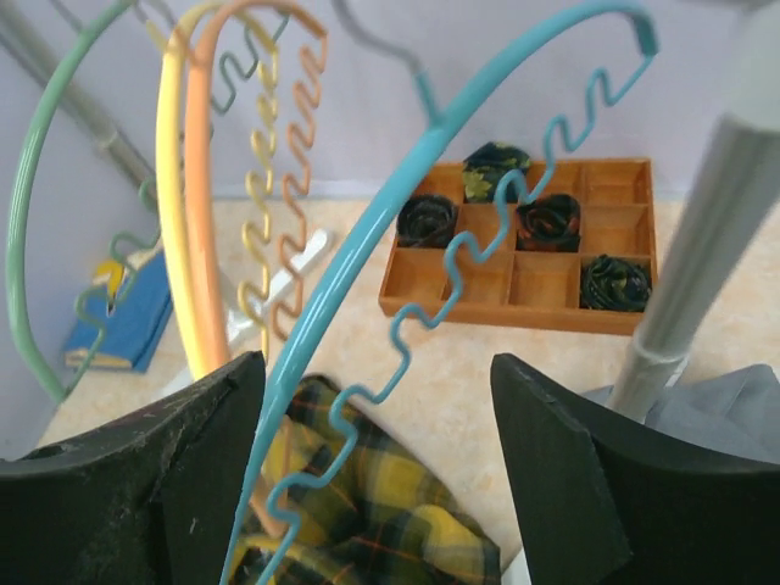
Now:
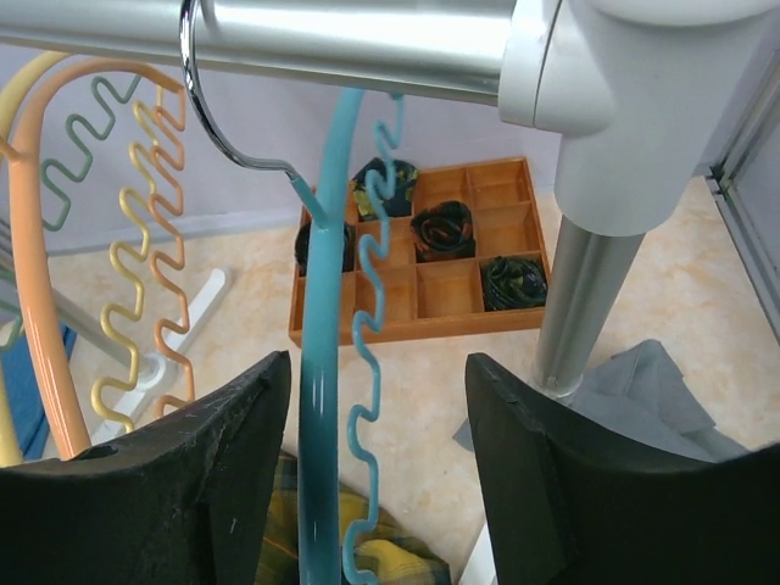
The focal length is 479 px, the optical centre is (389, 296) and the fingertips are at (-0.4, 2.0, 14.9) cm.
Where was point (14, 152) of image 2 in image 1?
[193, 59]
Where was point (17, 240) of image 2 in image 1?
[191, 146]
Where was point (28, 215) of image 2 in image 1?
[200, 124]
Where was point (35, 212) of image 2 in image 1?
[205, 122]
